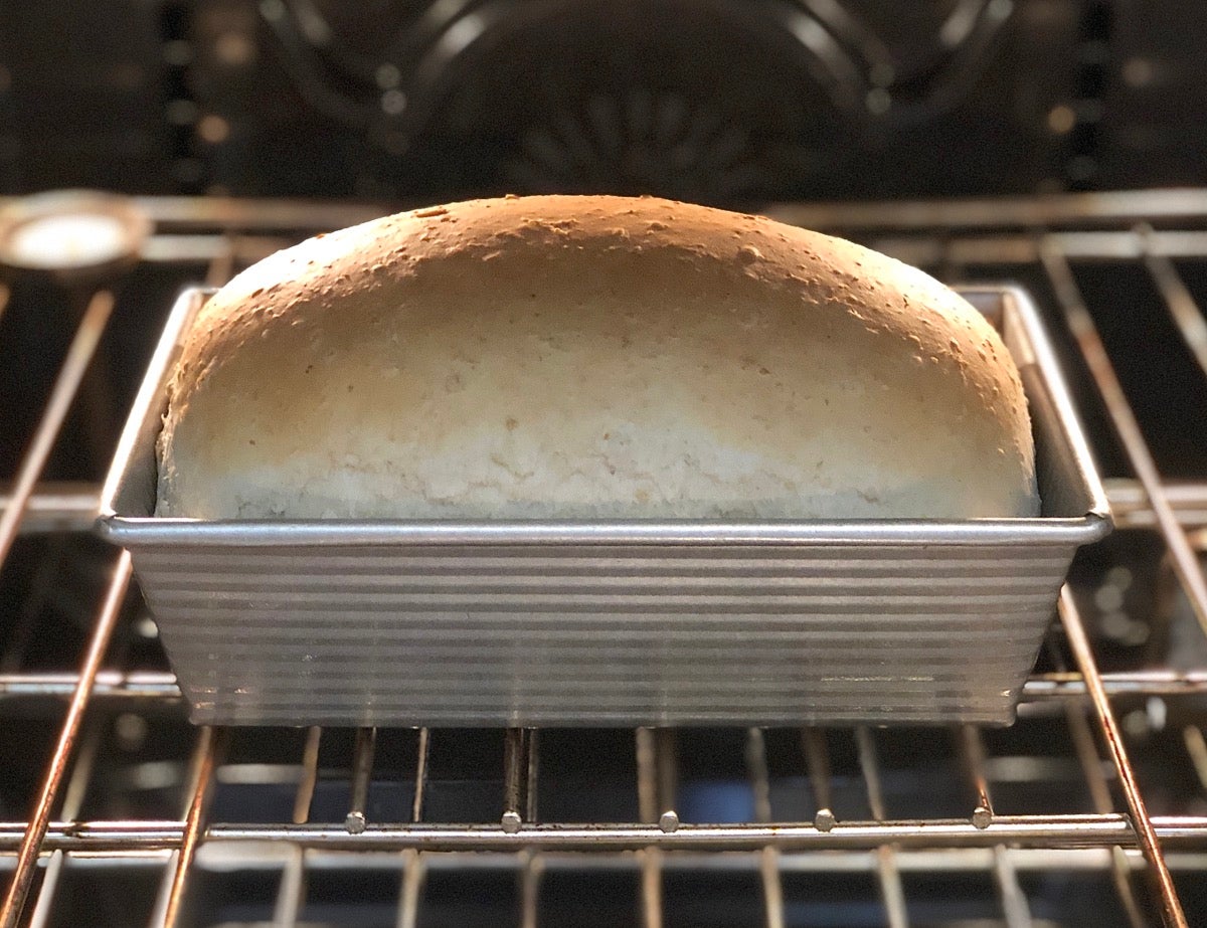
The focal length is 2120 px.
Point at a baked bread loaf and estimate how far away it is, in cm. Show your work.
Position in the image: (591, 378)
Edge pixels: (175, 372), (1020, 390)
Apparent size = sqrt((1020 - 175)^2 + (390 - 372)^2) = 845 px
Actual size: about 20.9 cm
Depth = focal length * actual size / apparent size = 2120 * 20.9 / 845 = 52.4 cm
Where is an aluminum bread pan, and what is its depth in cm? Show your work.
Position in the image: (612, 597)
Edge pixels: (156, 612), (1054, 590)
Apparent size = sqrt((1054 - 156)^2 + (612 - 590)^2) = 898 px
Actual size: about 21.6 cm
Depth = focal length * actual size / apparent size = 2120 * 21.6 / 898 = 51.0 cm
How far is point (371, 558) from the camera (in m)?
0.493
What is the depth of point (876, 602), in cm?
50.4
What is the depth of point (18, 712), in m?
0.645
